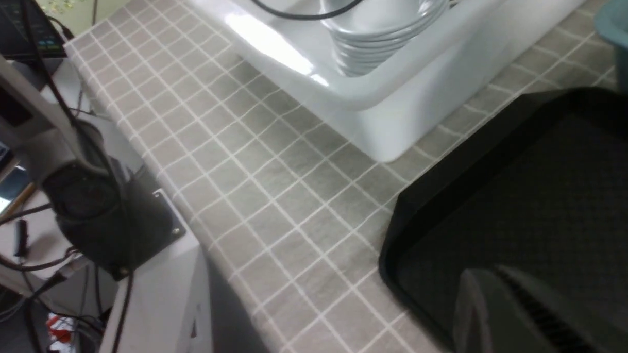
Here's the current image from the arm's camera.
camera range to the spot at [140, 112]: 26.7 in
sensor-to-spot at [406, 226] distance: 16.9 in
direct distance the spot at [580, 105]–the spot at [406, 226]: 8.8 in
